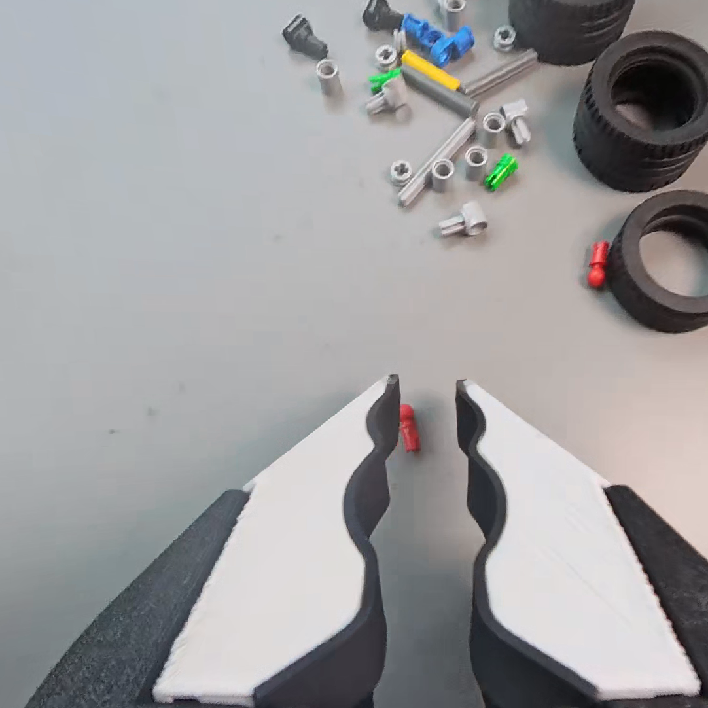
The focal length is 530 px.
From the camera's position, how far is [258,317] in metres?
0.182

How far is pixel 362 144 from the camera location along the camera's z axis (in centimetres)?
20.0

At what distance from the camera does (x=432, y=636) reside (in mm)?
140

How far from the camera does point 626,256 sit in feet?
0.513

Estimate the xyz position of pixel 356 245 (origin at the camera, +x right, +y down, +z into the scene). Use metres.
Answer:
(0.003, -0.034, 0.186)

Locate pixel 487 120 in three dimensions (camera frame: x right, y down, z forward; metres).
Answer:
(0.047, -0.077, 0.187)

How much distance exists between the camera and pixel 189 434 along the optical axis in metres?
0.172

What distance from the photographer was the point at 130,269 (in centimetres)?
19.4

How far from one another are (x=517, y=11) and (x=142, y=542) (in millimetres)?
214

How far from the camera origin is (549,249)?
176 millimetres

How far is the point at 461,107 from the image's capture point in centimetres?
19.4

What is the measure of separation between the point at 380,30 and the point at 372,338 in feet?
0.391

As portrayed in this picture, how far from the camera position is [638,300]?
0.156 m

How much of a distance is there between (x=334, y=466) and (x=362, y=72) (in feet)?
0.536

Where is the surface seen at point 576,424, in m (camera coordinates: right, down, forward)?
(0.070, 0.023, 0.155)
